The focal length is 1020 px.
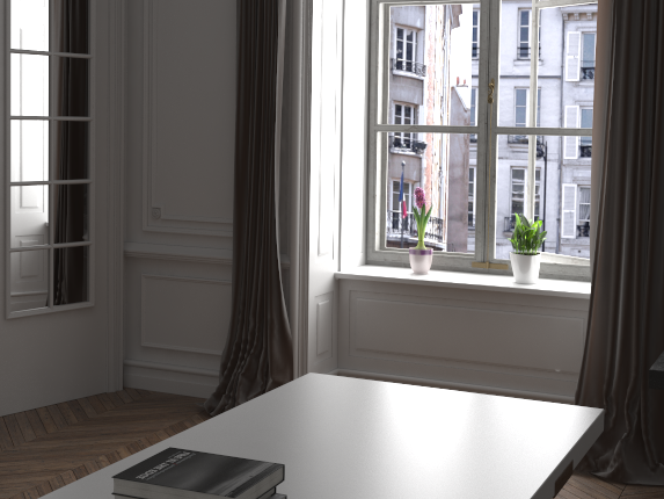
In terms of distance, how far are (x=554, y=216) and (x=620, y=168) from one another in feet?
12.9

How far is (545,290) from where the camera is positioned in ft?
16.8

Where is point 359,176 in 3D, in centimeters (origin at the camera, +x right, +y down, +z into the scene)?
(16, -41, 582)

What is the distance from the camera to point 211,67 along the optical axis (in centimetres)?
552

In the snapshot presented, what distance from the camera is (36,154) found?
17.6ft

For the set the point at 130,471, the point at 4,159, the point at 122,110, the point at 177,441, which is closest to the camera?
the point at 130,471

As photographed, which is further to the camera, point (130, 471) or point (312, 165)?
point (312, 165)

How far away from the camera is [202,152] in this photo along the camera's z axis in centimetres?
560

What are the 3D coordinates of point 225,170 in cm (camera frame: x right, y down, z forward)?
(-57, -43, 555)

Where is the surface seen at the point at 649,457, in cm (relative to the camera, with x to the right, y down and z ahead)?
(138, 90, 443)

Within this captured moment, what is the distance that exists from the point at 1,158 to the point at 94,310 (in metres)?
1.00

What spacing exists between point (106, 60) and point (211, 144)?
0.73m

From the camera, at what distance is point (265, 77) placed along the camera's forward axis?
527 centimetres

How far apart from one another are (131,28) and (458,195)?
3675mm

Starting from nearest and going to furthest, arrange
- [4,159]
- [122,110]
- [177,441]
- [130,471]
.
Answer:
[130,471] < [177,441] < [4,159] < [122,110]

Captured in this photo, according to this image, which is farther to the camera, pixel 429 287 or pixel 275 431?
pixel 429 287

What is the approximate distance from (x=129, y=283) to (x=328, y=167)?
53.1 inches

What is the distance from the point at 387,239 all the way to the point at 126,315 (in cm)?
330

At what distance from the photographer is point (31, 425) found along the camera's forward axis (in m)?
5.22

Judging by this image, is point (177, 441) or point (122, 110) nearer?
point (177, 441)

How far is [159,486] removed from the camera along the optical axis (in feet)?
6.27

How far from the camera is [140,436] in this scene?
5032 mm

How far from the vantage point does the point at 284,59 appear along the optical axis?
5317 mm
